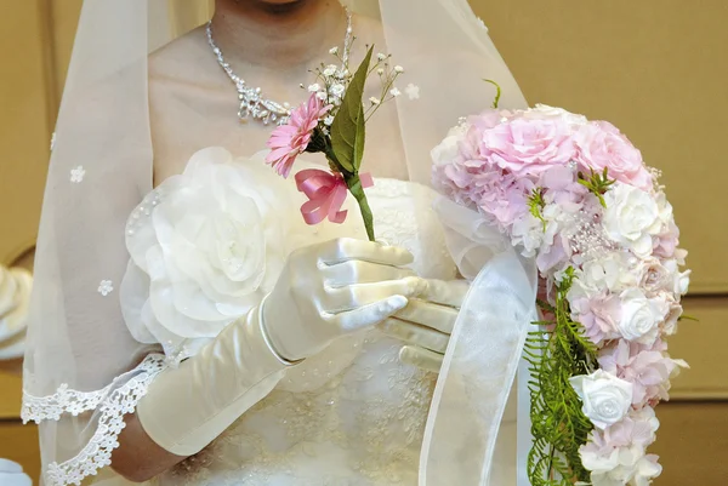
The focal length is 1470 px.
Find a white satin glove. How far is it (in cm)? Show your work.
Pixel: (276, 338)
Endpoints: (147, 433), (399, 249)
Span in the image = √((399 - 147)² + (433 - 249)²) = 312 px
Real span ≈ 26.4 cm
Distance from the camera = focal length × real span / span in the image = 1470 × 26.4 / 312 = 124.4 cm
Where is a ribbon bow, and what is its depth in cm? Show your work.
Pixel: (325, 194)
Endpoints: (301, 206), (373, 181)
Span in the image = √((373 - 301)² + (206 - 181)²) = 76 px
Real span ≈ 6.1 cm
Distance from the camera = focal length × real span / span in the image = 1470 × 6.1 / 76 = 118.0 cm
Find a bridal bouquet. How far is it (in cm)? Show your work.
Pixel: (581, 280)
Endpoints: (538, 106), (629, 484)
Span in the image = √((629 - 538)² + (484 - 106)²) = 389 px
Real span ≈ 31.4 cm
Distance from the camera = focal length × real span / span in the image = 1470 × 31.4 / 389 = 118.7 cm
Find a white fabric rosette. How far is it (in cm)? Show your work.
Pixel: (203, 250)
Endpoints: (147, 342), (261, 160)
Span in the image = √((261 - 147)² + (342 - 160)²) = 215 px
Real span ≈ 19.1 cm
Distance from the camera = focal length × real span / span in the image = 1470 × 19.1 / 215 = 130.6 cm
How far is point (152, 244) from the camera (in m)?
1.322
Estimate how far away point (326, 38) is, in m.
1.474
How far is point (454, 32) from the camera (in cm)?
142.7
